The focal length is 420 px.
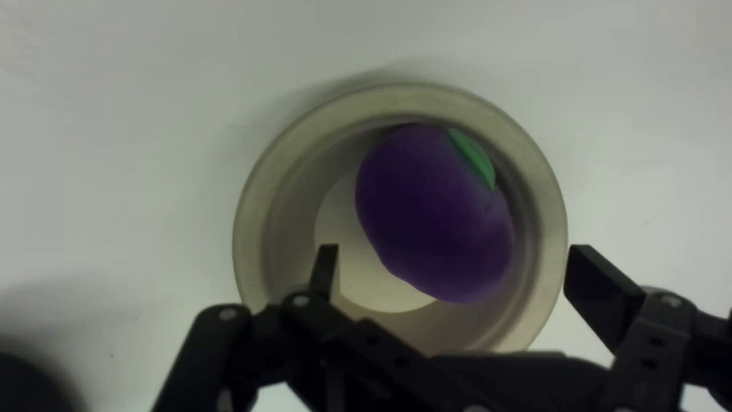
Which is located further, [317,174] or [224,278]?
[224,278]

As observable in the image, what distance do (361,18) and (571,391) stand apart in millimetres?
185

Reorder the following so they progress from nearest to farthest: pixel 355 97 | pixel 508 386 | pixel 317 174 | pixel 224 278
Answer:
pixel 508 386 < pixel 355 97 < pixel 317 174 < pixel 224 278

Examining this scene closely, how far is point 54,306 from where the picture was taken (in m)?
0.232

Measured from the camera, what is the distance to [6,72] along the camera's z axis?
0.206 m

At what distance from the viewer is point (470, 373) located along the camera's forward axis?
90mm

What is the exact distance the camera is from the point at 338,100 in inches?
7.18

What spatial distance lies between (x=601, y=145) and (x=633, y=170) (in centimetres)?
2.4

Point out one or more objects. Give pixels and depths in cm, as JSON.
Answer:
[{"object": "toy", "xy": [429, 212], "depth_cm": 17.0}]

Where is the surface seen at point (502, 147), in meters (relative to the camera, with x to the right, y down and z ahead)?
(0.060, -0.027, 0.187)

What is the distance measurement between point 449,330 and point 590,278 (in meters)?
0.099

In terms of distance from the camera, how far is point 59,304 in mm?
231

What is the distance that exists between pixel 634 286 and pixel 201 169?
0.197m

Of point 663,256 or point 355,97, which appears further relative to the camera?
point 663,256

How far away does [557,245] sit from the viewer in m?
0.201

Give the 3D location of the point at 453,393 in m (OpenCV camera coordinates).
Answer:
(0.015, 0.033, 0.074)

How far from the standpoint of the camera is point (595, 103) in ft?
0.727

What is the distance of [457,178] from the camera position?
0.562 feet
